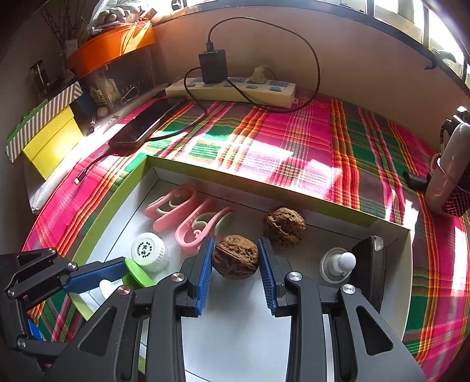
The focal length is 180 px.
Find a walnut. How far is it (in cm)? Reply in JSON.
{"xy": [235, 260], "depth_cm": 10.4}
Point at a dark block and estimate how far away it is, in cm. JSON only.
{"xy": [367, 264], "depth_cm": 9.0}
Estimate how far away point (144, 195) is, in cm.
16.5
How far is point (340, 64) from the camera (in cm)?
24.0
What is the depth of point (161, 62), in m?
0.377
